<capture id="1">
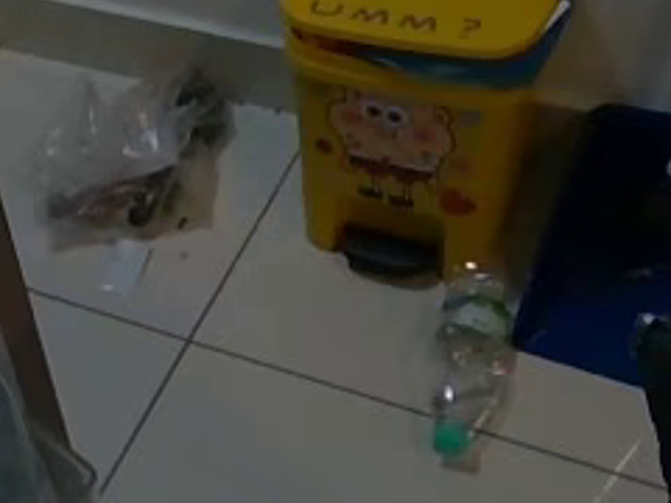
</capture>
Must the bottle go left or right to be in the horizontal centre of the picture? left
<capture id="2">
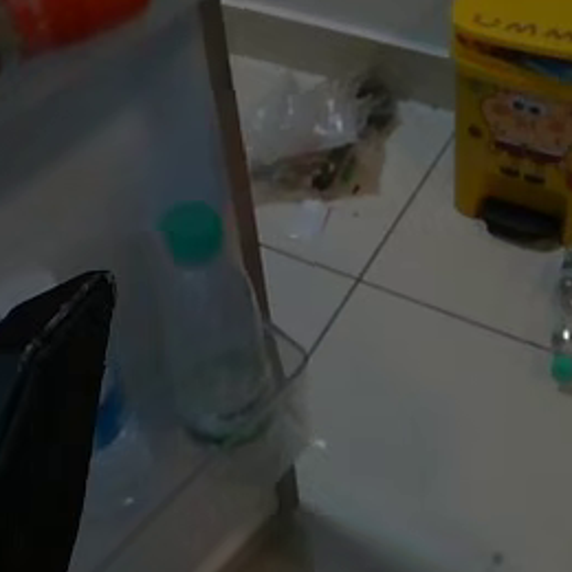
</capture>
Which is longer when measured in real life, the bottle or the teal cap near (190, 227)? bottle
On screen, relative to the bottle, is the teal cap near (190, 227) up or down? up
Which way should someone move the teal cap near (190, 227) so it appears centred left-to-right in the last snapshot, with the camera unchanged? right
